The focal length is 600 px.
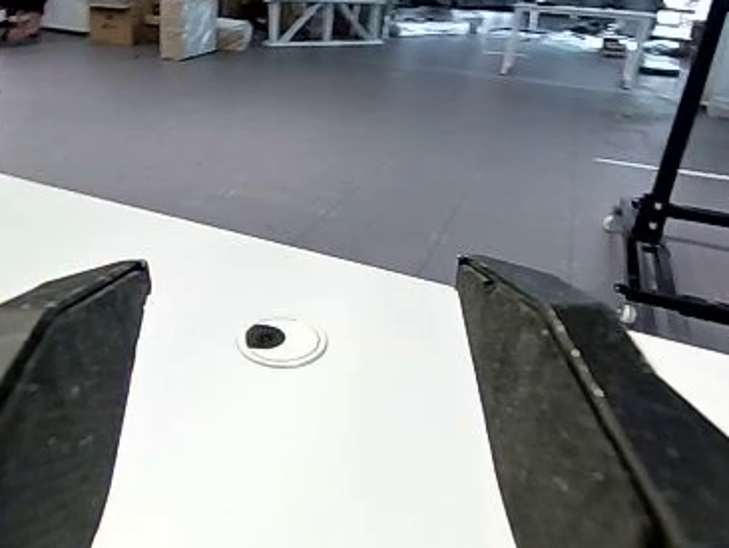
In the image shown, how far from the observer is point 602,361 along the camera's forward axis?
0.226 ft

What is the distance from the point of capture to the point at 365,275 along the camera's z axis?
500mm

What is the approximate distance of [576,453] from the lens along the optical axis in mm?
67

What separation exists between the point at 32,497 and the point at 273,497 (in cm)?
24.5

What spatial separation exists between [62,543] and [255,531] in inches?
8.78

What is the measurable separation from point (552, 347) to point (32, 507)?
2.33 inches

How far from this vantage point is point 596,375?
6.7 centimetres

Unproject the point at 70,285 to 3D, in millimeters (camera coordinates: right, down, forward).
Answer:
(-40, 2, 77)

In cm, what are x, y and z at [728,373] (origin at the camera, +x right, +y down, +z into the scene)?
(23.2, 6.3, 43.3)

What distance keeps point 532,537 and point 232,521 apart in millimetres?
230

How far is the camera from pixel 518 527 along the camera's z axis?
8.1cm

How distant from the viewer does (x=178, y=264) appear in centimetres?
48.5

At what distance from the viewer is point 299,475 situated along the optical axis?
30.6 cm

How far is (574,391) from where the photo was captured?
6.7 centimetres

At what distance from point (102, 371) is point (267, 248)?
45.4 cm

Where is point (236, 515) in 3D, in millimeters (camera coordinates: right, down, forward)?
(-60, 111, 280)

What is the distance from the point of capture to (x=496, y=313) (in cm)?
8.7

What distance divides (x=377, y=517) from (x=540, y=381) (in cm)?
23.9
